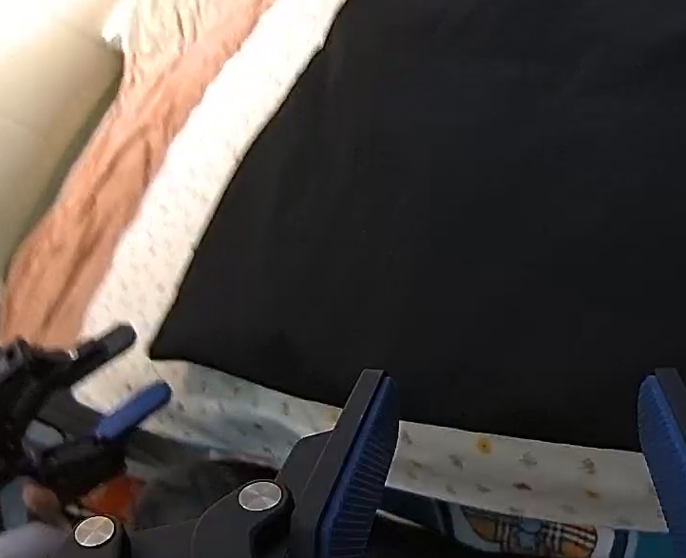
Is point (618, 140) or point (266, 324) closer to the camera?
point (618, 140)

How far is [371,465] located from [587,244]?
137 mm

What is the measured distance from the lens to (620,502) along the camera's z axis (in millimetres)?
186

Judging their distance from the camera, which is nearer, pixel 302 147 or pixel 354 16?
pixel 302 147

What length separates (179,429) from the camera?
1.259 feet

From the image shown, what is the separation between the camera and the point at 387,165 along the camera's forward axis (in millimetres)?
307

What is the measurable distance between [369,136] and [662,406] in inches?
10.58

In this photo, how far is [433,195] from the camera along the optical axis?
0.884 feet

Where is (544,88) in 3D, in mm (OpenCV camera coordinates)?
(94, -91, 257)

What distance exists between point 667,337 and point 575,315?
0.036 meters

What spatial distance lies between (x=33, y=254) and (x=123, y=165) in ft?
0.945

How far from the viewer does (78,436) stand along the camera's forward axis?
31.8 cm

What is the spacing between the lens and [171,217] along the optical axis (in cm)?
51.8

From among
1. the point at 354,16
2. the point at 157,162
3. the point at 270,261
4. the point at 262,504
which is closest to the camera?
the point at 262,504

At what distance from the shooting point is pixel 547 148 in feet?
0.774

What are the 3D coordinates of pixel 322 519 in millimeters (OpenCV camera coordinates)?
(-5, 36, 84)

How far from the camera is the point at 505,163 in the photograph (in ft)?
0.816

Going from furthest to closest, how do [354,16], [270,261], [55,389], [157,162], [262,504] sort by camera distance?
[157,162] > [354,16] > [270,261] > [55,389] > [262,504]

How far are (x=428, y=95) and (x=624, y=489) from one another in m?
0.233

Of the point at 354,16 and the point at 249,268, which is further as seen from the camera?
the point at 354,16

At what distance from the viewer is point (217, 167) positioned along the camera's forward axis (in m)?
0.504

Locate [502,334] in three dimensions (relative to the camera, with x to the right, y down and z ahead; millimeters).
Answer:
(58, 21, 210)

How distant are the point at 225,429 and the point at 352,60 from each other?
0.837 feet
